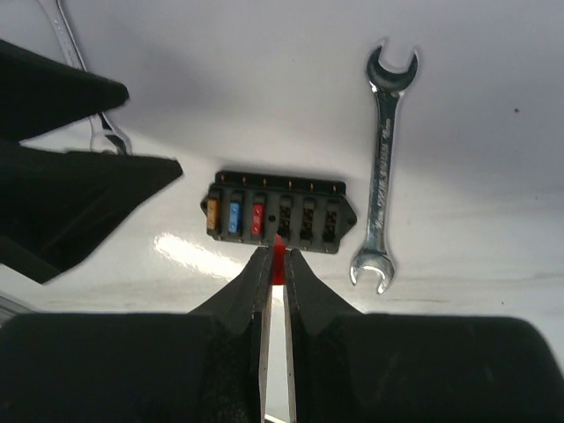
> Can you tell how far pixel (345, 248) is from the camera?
about 25.7 cm
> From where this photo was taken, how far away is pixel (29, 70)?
about 17.6 cm
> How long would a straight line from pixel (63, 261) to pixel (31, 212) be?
about 3.2 cm
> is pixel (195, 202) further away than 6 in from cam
yes
